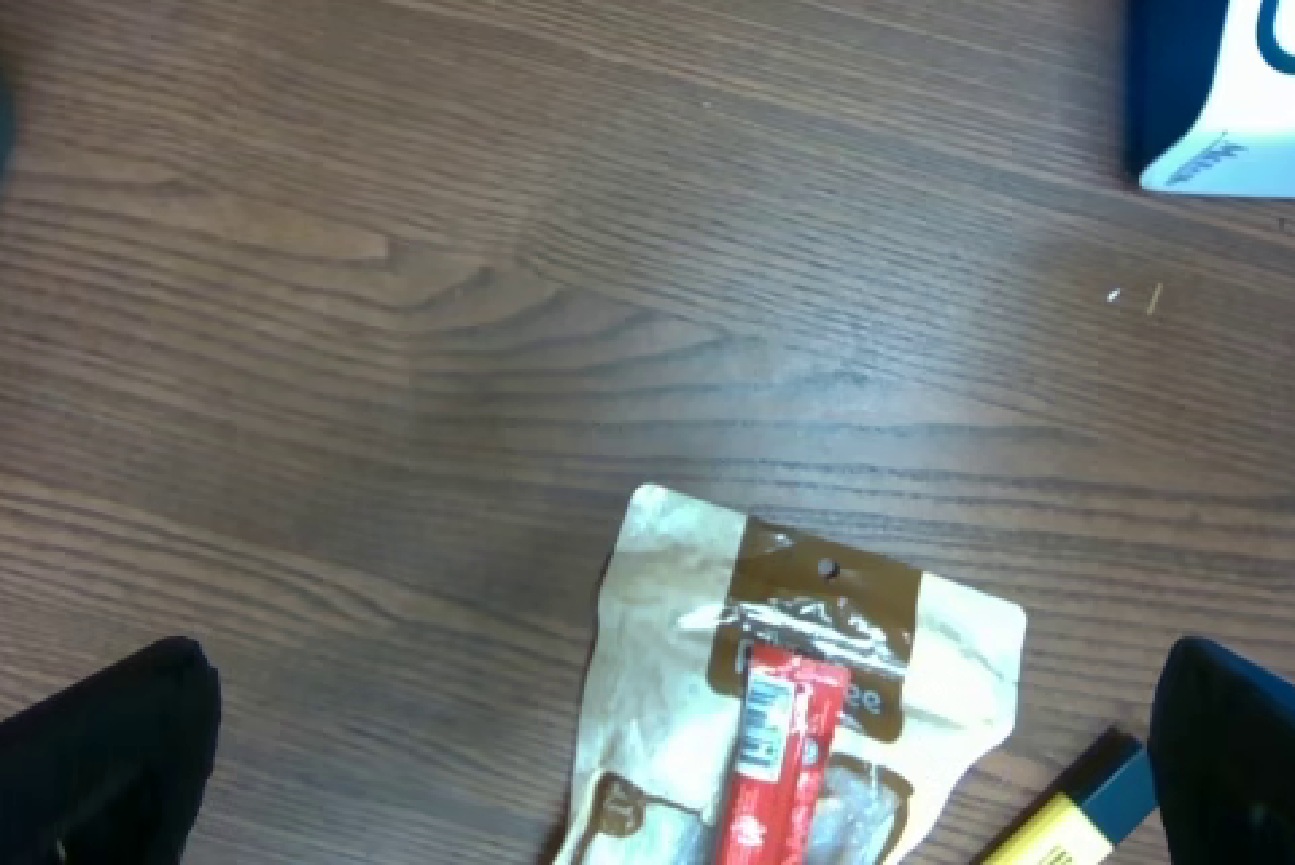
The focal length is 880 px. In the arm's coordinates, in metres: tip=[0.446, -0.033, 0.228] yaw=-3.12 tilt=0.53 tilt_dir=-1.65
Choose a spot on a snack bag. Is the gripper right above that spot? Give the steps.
Snack bag: at (725, 583)
Going straight down, the gripper lands at: (634, 517)
Gap right in the picture ≈ 0.033 m
Gap up in the picture ≈ -0.023 m
Picture right, in the arm's axes = (cos(yaw), sin(yaw)) = (cos(-3.12), sin(-3.12)) = (-1.000, -0.022)
Picture up, in the arm's axes = (-sin(yaw), cos(yaw)) = (0.022, -1.000)
Move = gap right · picture right + gap up · picture up = 0.033 · (-1.000, -0.022) + (-0.023) · (0.022, -1.000) = (-0.034, 0.022) m
Goal = tip + move = (0.446, -0.033) + (-0.034, 0.022) = (0.412, -0.011) m
Distance to move = √((-0.034)² + 0.022²) = 0.040 m
Lined up (within 0.02 m)? 0.040 ≥ 0.02, so no
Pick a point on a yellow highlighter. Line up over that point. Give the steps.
Yellow highlighter: at (1089, 815)
Going straight down, the gripper lands at: (634, 517)
Gap right in the picture ≈ 0.165 m
Gap up in the picture ≈ -0.106 m
Picture right, in the arm's axes = (cos(yaw), sin(yaw)) = (cos(-3.12), sin(-3.12)) = (-1.000, -0.022)
Picture up, in the arm's axes = (-sin(yaw), cos(yaw)) = (0.022, -1.000)
Move = gap right · picture right + gap up · picture up = 0.165 · (-1.000, -0.022) + (-0.106) · (0.022, -1.000) = (-0.167, 0.102) m
Goal = tip + move = (0.446, -0.033) + (-0.167, 0.102) = (0.279, 0.069) m
Distance to move = √((-0.167)² + 0.102²) = 0.196 m
Lined up to begin with (within 0.02 m)? 0.196 ≥ 0.02, so no
